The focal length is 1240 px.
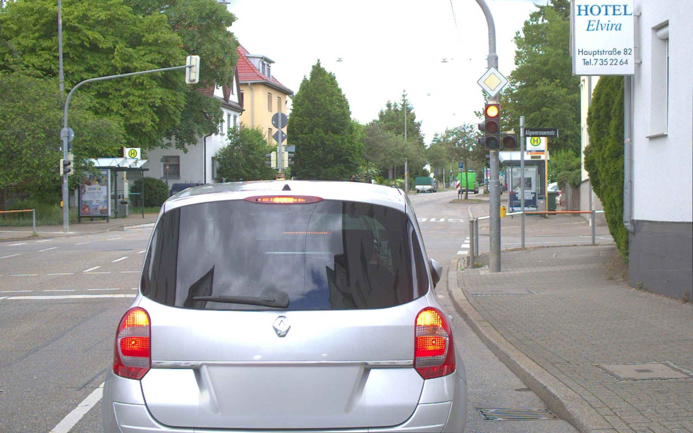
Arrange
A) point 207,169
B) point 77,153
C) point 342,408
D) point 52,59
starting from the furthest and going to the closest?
point 207,169
point 52,59
point 77,153
point 342,408

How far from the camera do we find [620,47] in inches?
650

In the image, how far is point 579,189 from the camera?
2265 inches

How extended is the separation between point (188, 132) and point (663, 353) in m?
60.1

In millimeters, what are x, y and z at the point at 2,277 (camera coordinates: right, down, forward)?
(-6402, 1213, 23166)

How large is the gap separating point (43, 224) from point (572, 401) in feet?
144

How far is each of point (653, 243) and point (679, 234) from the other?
1.15m

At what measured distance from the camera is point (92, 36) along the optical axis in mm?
62505

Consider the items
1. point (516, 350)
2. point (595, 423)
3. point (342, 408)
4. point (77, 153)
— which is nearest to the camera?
point (342, 408)

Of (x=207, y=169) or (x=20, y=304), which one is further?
(x=207, y=169)

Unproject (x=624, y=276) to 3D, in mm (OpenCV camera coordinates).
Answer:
(4277, 979, 18901)

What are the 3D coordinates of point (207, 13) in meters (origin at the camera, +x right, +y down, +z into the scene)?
(-7.56, -10.90, 68.28)

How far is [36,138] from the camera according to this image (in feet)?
162

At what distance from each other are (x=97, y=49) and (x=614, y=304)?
55.0 metres

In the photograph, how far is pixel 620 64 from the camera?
16519 millimetres

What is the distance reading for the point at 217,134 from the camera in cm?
7956

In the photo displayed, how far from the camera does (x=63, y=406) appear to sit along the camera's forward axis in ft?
29.1

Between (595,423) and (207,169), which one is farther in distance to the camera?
(207,169)

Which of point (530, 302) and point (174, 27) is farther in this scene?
point (174, 27)

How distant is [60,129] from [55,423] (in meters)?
43.9

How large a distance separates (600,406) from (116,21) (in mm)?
59891

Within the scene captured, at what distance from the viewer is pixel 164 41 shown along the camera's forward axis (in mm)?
64641

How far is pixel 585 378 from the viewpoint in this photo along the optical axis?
377 inches
